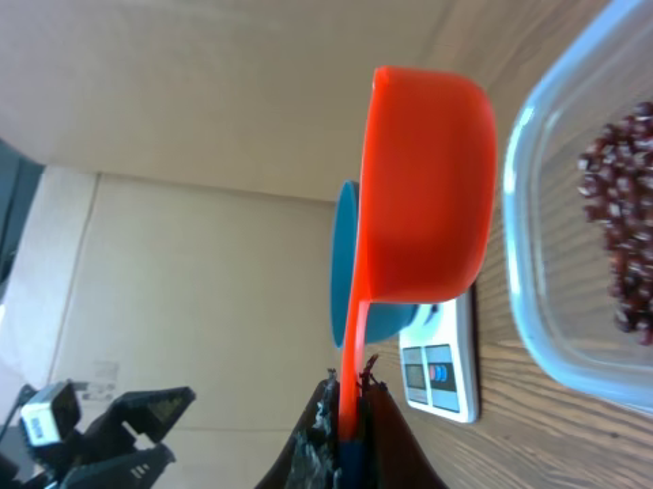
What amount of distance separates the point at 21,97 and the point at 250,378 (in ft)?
2.60

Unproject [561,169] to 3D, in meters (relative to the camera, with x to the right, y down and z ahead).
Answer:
(0.098, -0.032, 0.177)

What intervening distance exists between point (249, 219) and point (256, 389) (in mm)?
455

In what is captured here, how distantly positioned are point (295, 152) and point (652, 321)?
837 mm

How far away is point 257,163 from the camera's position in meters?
1.01

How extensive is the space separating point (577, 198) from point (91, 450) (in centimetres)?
47.8

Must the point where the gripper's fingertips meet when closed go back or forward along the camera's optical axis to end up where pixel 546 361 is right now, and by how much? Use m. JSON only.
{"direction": "forward", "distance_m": 0.054}

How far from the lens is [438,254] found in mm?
94

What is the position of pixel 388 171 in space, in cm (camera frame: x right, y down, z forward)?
(1.3, -1.5, 9.3)

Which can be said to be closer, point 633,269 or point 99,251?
point 633,269

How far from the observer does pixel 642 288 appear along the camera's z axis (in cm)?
15.5

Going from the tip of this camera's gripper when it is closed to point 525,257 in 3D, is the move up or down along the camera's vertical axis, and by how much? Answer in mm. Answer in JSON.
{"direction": "up", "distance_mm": 29}

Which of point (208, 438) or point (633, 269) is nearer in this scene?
point (633, 269)

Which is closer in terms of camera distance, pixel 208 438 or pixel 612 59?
pixel 612 59

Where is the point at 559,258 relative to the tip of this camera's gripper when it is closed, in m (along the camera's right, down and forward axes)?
(0.087, -0.029, 0.077)

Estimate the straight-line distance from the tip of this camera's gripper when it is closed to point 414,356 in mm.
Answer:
378

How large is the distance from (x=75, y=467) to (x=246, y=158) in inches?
27.05

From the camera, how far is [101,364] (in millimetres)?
1154

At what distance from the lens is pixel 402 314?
15.34 inches

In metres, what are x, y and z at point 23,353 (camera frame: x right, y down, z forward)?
(-0.732, 0.266, 1.132)

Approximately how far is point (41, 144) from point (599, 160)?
110.7 centimetres

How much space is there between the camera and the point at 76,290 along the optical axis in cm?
117.0

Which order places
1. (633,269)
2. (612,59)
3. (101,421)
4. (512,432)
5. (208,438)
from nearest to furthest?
(612,59) < (633,269) < (512,432) < (101,421) < (208,438)

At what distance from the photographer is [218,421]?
1.17 meters

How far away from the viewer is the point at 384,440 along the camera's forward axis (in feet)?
0.22

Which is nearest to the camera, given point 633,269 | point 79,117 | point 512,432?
point 633,269

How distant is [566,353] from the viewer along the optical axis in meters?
0.15
